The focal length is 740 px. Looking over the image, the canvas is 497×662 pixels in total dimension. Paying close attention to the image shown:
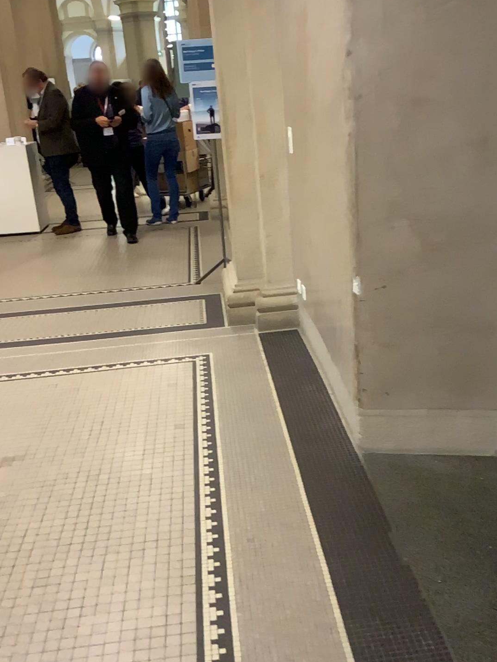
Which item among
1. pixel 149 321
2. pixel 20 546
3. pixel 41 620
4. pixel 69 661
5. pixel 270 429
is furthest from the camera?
pixel 149 321

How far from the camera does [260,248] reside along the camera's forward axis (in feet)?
15.5

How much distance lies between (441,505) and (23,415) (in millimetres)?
2129

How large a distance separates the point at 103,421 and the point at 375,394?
1.35 metres

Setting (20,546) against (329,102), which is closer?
(20,546)

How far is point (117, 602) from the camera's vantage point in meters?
2.27

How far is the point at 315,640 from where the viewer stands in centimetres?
204

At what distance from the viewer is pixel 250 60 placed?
4388 millimetres

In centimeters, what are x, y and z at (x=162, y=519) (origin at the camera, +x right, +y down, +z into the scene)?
(-31, 69, 270)

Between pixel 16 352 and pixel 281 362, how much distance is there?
171cm

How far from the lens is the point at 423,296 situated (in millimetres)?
2801

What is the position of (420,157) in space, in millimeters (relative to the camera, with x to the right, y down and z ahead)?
(616, -621, 2638)

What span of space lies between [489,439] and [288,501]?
0.87 metres

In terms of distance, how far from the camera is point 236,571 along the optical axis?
2379mm

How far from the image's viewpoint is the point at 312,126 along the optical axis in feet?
11.5

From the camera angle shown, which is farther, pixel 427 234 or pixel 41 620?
pixel 427 234

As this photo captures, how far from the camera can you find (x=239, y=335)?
4.65 metres

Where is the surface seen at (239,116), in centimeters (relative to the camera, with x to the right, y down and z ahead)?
(-6, -133, 461)

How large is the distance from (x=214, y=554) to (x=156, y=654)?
48 centimetres

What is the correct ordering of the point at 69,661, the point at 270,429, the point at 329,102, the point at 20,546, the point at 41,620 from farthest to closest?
1. the point at 270,429
2. the point at 329,102
3. the point at 20,546
4. the point at 41,620
5. the point at 69,661

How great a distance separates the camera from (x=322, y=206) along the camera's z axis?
3.27 m

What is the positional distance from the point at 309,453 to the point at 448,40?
5.45ft

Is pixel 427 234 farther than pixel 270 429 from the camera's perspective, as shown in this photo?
No
